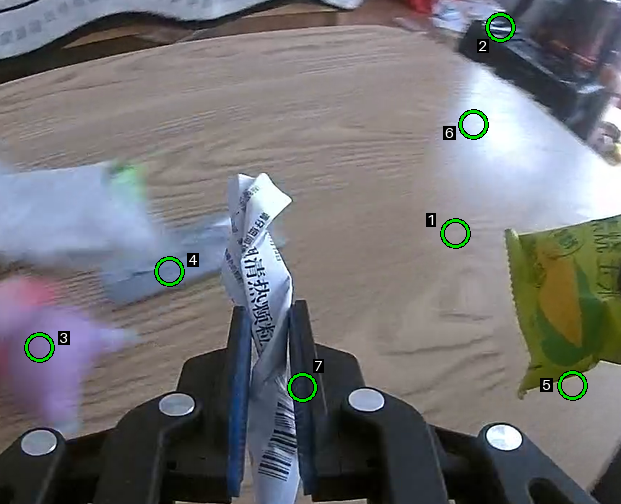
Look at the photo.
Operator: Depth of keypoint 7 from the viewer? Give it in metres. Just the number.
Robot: 0.087
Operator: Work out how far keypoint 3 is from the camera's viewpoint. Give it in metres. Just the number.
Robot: 0.167
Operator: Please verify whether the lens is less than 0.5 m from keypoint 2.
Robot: no
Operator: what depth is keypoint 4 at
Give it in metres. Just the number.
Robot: 0.247
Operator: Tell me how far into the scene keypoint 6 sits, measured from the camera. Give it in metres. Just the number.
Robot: 0.422
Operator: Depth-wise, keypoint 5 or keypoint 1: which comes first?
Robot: keypoint 5
